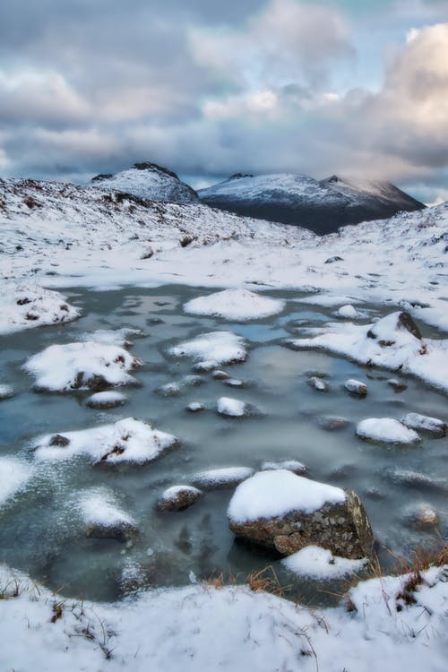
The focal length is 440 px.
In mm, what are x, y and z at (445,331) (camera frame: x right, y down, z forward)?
(5782, -105, 11516)

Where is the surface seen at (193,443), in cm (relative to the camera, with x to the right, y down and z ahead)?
(-40, 142, 588)

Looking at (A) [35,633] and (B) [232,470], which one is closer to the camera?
(A) [35,633]

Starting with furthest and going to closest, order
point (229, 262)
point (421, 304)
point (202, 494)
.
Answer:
1. point (229, 262)
2. point (421, 304)
3. point (202, 494)

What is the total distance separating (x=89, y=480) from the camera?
4988 mm

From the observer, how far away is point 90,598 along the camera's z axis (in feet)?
11.4

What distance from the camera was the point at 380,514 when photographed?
15.2 ft

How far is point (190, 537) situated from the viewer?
424cm

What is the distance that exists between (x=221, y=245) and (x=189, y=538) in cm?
2189

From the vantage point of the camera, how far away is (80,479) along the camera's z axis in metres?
4.99

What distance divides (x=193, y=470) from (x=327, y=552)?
74.2 inches

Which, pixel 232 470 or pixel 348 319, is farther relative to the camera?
pixel 348 319

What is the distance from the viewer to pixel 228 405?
6.74 metres

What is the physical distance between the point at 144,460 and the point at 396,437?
3378 millimetres

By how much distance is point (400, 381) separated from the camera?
27.0 feet

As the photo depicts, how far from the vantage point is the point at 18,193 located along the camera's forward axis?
113 ft

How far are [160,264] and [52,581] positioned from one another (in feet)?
64.4

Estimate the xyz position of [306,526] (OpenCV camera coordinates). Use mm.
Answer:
(740, 1701, 3945)

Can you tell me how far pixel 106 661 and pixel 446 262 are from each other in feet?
67.9

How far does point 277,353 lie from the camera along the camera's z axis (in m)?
9.73

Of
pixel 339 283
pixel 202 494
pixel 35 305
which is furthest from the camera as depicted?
pixel 339 283

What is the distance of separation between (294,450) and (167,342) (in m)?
5.13

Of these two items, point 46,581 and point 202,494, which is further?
point 202,494
